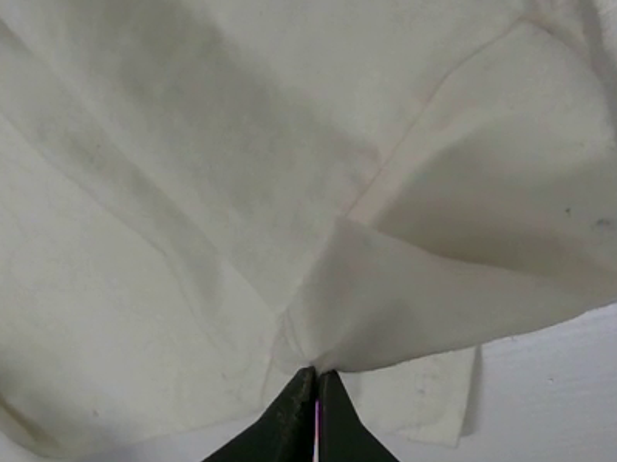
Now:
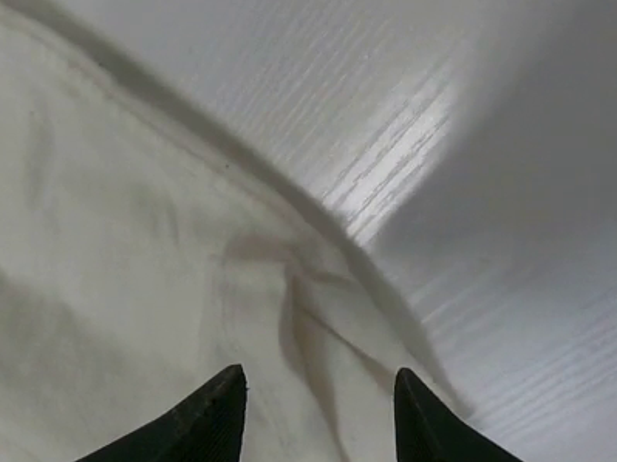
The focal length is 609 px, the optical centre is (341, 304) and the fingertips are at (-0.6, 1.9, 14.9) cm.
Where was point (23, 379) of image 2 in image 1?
[155, 101]
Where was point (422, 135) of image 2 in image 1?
out of view
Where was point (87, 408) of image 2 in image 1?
[217, 148]
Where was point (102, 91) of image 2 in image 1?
out of view
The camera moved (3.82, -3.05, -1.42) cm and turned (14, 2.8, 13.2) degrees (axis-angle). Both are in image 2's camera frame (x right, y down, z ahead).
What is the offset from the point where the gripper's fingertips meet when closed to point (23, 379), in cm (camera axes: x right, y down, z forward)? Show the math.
Same point in image 1: (155, 101)
Lens distortion: small
Without the rotation = (155, 101) rotated by (-14, -2.8, -13.2) degrees = (106, 303)
Parallax in x = 106 - 23 = 83 px
Pixels from centre = 106 - 341 = -235 px
Depth = (focal length * move right - pixels from centre * move ahead) / parallax = (609 * 3.82 - (-235) * (-1.42)) / 83 = (2326.38 - 333.7) / 83 = 1992.68 / 83 = 24.0 cm
Right of the camera = (x - centre x) * depth / focal length = (23 - 341) * 24.0 / 609 = -12.5 cm
Down from the camera = (y - centre y) * depth / focal length = (379 - 304) * 24.0 / 609 = 3.0 cm
Offset = (right, down, depth) - fingertips = (-12.5, 3.0, 24.0) - (-0.6, 1.9, 14.9) = (-11.9, 1.1, 9.1) cm
If I closed now, would that point be between the fingertips? no
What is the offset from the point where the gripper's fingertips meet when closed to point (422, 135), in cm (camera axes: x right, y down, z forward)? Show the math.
Same point in image 1: out of view, so can't triangulate
Depth by eye ≈ 15.9 cm
Right of the camera = (x - centre x) * depth / focal length = (422 - 341) * 15.9 / 609 = 2.1 cm
Down from the camera = (y - centre y) * depth / focal length = (135 - 304) * 15.9 / 609 = -4.4 cm
Offset = (right, down, depth) - fingertips = (2.1, -4.4, 15.9) - (-0.6, 1.9, 14.9) = (2.7, -6.3, 1.0) cm
If I closed now, would that point be between the fingertips? no
